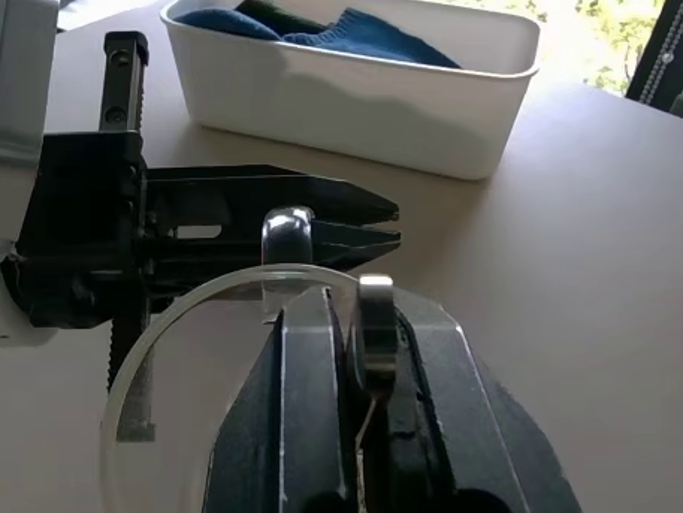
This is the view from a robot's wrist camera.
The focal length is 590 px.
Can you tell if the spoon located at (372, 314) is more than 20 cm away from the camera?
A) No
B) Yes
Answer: A) No
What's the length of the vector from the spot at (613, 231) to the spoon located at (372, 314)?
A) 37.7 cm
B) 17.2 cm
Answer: A) 37.7 cm
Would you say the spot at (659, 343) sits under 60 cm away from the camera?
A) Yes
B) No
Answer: A) Yes
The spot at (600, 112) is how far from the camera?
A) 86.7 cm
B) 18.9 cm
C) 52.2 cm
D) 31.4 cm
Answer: C) 52.2 cm
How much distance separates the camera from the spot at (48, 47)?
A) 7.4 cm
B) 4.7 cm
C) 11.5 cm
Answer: C) 11.5 cm
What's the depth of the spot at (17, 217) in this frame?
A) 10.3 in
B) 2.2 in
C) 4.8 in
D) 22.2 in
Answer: C) 4.8 in
